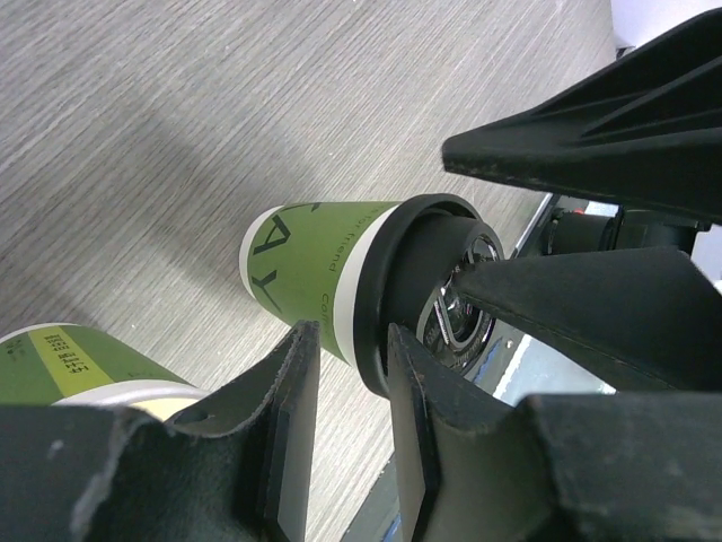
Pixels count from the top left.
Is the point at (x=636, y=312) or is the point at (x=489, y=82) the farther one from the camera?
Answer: the point at (x=489, y=82)
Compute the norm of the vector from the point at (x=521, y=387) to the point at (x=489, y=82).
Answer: about 35.6 cm
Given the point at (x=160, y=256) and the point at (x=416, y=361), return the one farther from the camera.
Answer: the point at (x=160, y=256)
